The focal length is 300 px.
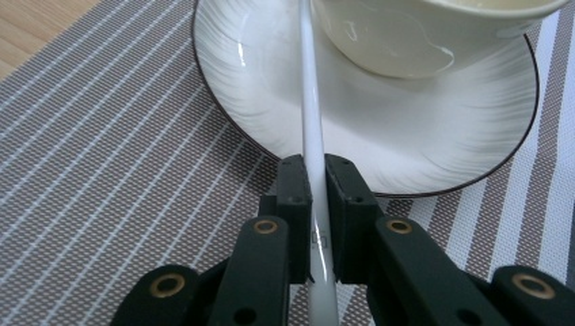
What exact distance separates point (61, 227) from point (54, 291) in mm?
26

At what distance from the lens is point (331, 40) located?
0.568ft

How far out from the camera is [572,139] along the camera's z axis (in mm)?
178

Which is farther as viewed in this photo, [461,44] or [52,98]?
[52,98]

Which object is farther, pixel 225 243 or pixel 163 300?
pixel 225 243

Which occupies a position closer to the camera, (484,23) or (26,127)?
(484,23)

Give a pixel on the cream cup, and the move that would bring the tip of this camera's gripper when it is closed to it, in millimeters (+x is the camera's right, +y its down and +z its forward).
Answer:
(412, 41), offset (43, -59, 9)

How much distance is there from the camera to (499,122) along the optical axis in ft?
0.493

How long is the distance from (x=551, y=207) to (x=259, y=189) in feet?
0.519

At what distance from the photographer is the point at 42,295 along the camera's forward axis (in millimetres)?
119

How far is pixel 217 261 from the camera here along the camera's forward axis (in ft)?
0.431

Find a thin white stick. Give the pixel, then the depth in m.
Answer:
[309,102], 0.131 m

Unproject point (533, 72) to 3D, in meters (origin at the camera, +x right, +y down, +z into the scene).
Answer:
(0.129, -0.047, 0.152)

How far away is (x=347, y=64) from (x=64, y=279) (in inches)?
6.91

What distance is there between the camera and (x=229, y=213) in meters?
0.140

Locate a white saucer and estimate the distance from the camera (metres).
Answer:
(259, 102), 0.154 metres

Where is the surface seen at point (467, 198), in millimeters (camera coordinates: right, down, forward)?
(96, 19, 156)

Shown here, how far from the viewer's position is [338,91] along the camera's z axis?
0.166m

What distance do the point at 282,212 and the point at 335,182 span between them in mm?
20

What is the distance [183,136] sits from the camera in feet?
0.502
